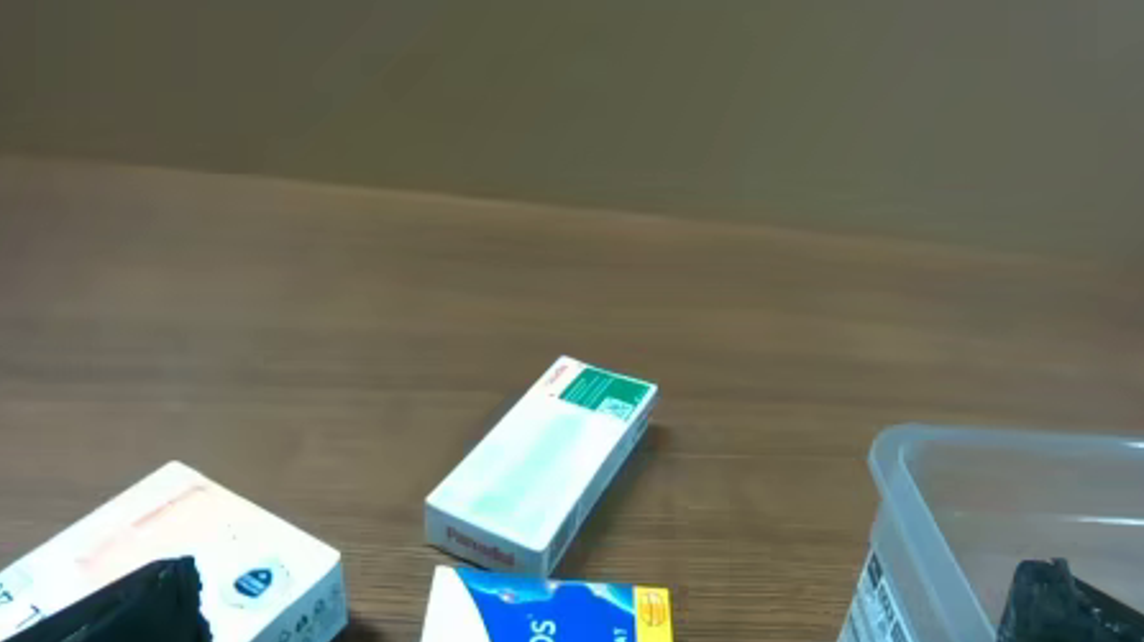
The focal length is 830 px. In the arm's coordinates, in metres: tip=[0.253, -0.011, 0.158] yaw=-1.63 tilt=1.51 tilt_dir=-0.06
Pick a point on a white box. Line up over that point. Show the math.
White box: pixel (508, 510)
Where the gripper would land: below the image
Error right in the image ≈ -0.018 m
Error up in the image ≈ 0.162 m
Image right, in the arm's axes = (cos(yaw), sin(yaw)) = (cos(-1.63), sin(-1.63)) = (-0.059, -0.998)
Image up, in the arm's axes = (-sin(yaw), cos(yaw)) = (0.998, -0.059)
Move = error right × image right + error up × image up = -0.018 × (-0.059, -0.998) + 0.162 × (0.998, -0.059) = (0.163, 0.008) m
Goal = tip + move = (0.253, -0.011) + (0.163, 0.008) = (0.416, -0.003) m
Distance to move = √(0.163² + 0.008²) = 0.163 m
Lined up to begin with (within 0.02 m)? 0.163 ≥ 0.02, so no
